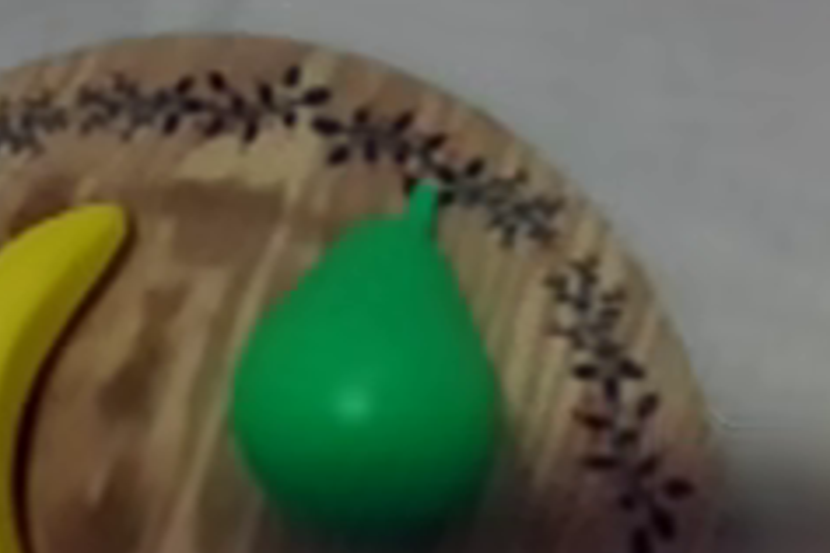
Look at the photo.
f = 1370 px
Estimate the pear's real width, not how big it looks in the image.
6.3 centimeters.
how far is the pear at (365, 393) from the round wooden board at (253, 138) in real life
10.5 centimeters.
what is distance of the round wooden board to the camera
38.0 centimeters.
